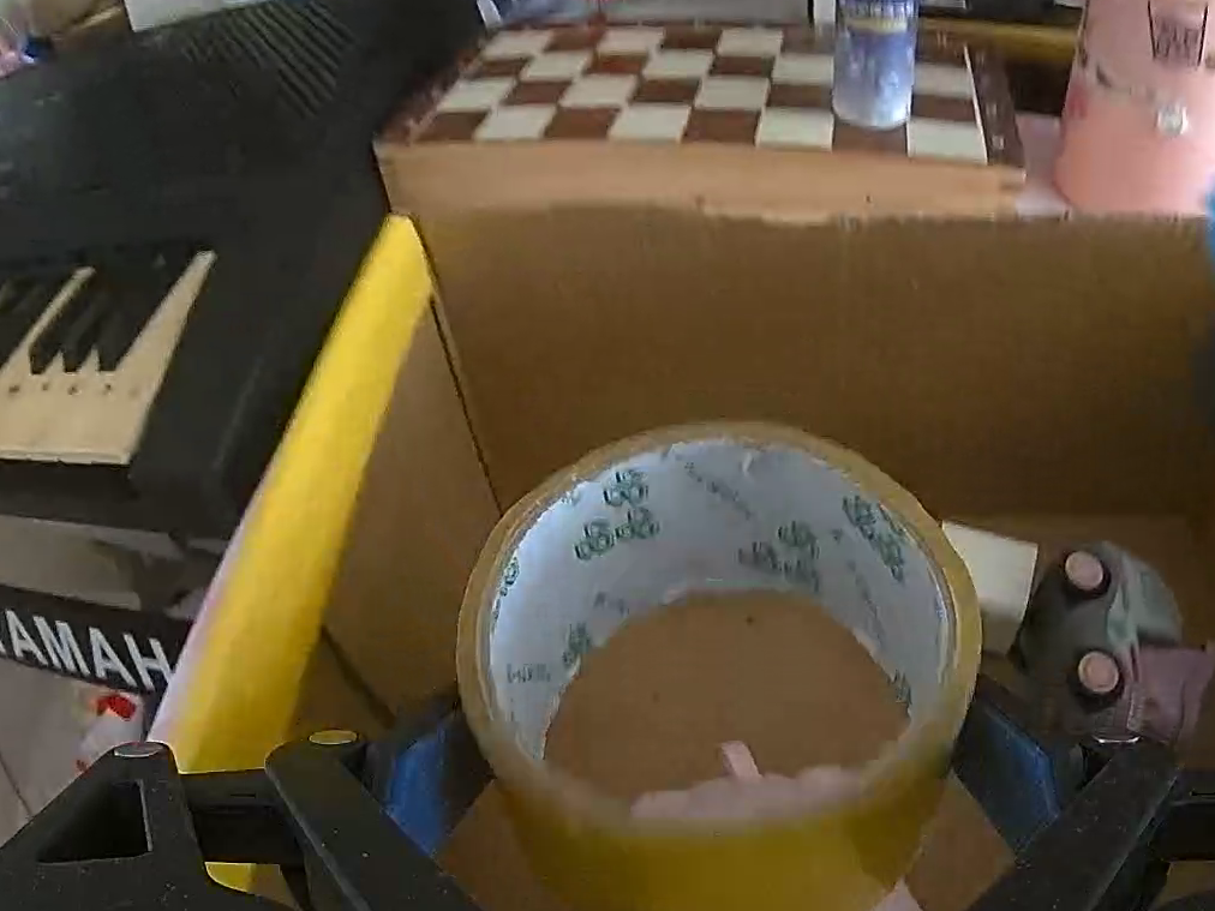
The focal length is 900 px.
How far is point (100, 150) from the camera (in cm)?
39.9
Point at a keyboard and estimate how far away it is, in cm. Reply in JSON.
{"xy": [61, 293], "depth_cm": 35.8}
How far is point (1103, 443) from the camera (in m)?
0.24
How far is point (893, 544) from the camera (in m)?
0.13
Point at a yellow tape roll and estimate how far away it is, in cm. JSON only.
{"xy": [735, 504], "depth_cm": 14.7}
